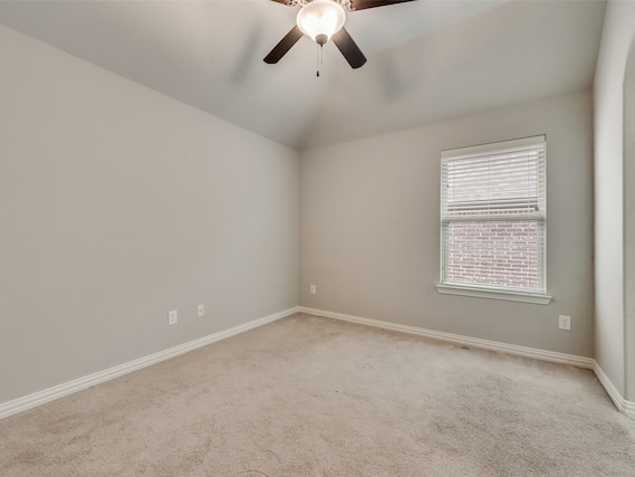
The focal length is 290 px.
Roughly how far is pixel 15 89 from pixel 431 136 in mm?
3522

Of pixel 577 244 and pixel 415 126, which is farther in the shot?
pixel 415 126

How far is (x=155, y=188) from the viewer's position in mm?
2503

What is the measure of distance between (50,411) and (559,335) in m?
3.95

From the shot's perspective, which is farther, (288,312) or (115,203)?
(288,312)

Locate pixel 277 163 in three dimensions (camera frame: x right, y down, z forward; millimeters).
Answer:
(-551, -1000, 3856)

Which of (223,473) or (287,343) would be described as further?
(287,343)

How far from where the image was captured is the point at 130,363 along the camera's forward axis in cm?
232

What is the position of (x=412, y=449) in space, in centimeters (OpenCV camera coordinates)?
(49, 110, 153)

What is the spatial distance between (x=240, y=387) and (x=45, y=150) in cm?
213

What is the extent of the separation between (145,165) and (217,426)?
2.09 metres

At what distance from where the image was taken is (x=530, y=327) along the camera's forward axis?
2.78 m

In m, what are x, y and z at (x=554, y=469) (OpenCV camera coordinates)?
(1.12, 1.10, 1.44)

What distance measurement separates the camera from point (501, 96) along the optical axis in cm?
283

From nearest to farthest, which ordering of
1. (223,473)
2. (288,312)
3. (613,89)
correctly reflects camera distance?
(223,473), (613,89), (288,312)

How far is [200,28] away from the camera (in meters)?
2.25

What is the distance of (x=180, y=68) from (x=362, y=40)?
5.43ft

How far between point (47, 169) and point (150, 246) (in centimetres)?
88

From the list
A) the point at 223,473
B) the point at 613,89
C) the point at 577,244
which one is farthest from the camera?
the point at 577,244

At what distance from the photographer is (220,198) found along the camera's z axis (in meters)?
3.10

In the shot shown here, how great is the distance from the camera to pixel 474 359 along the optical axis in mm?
2705

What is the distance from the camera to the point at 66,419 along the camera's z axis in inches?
66.5

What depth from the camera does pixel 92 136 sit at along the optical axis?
210 centimetres
